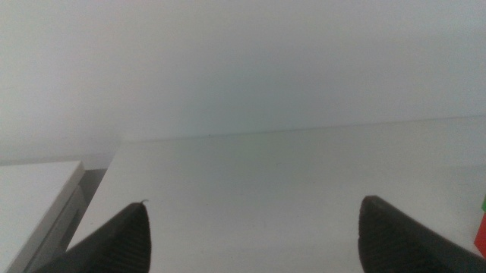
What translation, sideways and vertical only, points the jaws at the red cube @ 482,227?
Right by 257 mm and down by 154 mm.

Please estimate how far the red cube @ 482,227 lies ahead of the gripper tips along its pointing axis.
About 214 mm.

